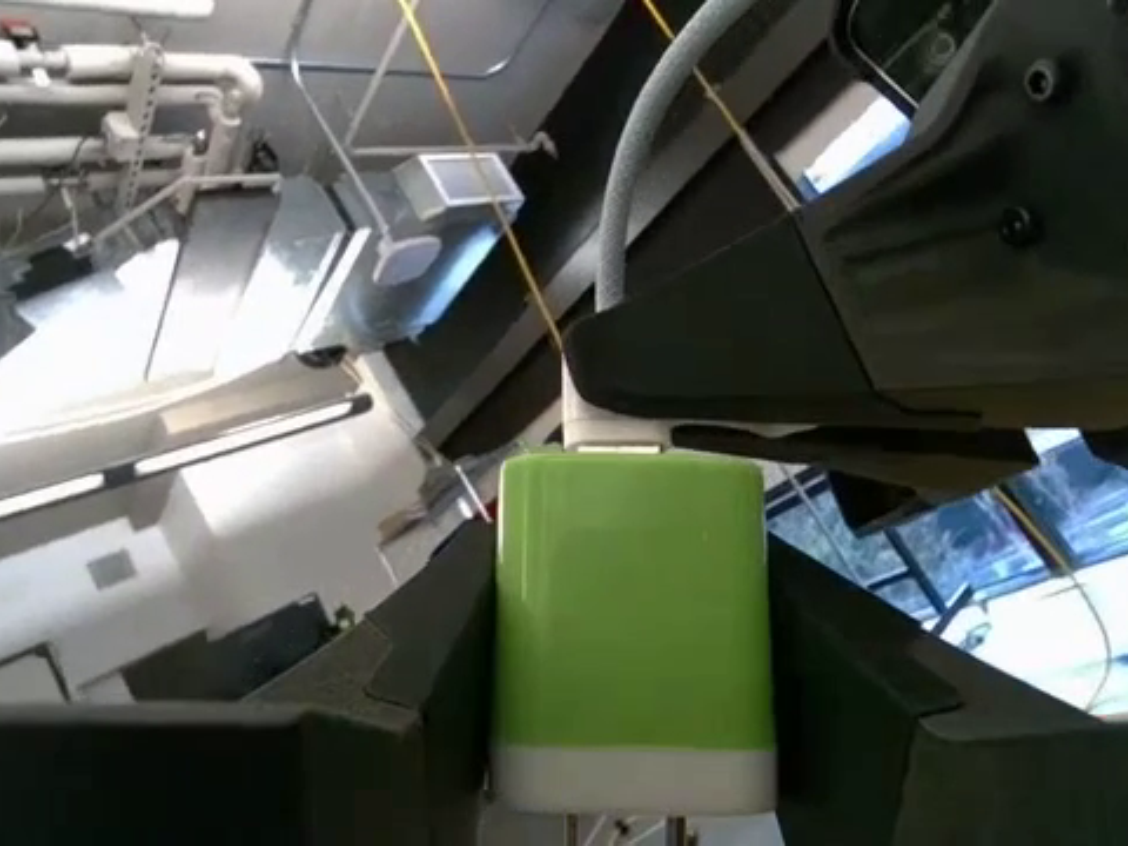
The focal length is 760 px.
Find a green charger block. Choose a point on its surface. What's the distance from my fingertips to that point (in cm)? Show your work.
Where the fingertips would meet: pixel (619, 564), depth ≈ 11.0 cm
Green charger block: pixel (633, 649), depth ≈ 8.1 cm
Ahead = object depth - fingertip depth = 8.1 - 11.0 = -2.9 cm
Right of the fingertips ≈ -0.1 cm
Down from the fingertips ≈ 0.4 cm
Distance = √(ahead² + right² + down²) = √((-2.9)² + (-0.1)² + 0.4²) = 2.9 cm
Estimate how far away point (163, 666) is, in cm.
350.4
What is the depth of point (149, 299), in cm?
287.8
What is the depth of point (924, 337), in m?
0.110
